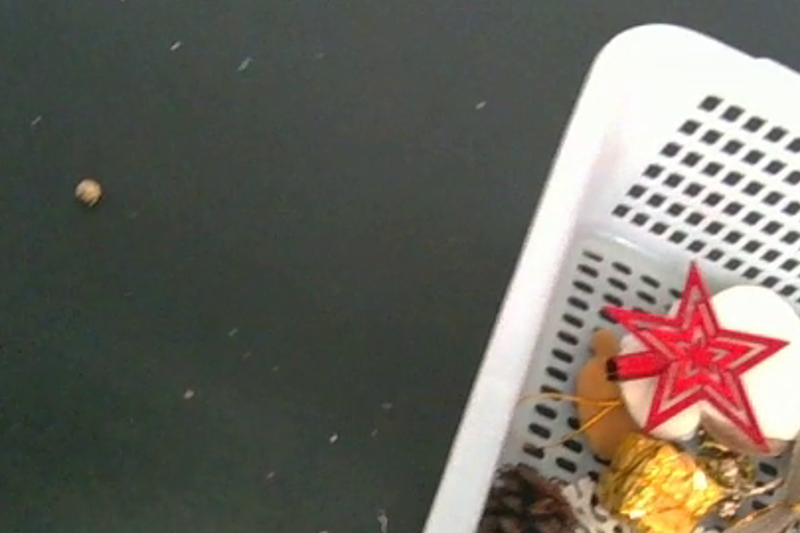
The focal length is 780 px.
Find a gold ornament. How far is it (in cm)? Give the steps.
Position in the image: (652, 482)
Endpoints: (614, 458), (700, 518)
Size in the image = √((700 - 614)² + (518 - 458)²) = 105 px
Real size ≈ 3.9 cm
Distance = focal length × real size / size in the image = 780 × 3.9 / 105 = 29.0 cm
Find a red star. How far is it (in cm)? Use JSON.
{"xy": [702, 362], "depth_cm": 34.2}
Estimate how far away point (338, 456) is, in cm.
32.2
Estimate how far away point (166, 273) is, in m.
0.332
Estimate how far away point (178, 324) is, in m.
0.326
